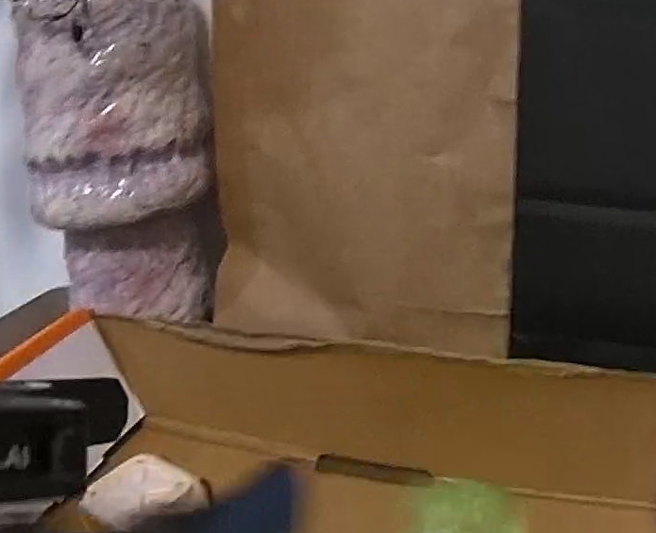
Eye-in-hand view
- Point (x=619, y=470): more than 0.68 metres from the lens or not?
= No.
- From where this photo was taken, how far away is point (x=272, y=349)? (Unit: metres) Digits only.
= 0.337
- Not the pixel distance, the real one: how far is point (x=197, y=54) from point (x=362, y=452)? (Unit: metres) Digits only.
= 0.308
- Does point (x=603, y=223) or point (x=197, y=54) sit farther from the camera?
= point (x=197, y=54)
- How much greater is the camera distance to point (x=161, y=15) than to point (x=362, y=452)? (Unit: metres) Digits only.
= 0.080
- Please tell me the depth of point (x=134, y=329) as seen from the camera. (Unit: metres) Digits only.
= 0.370
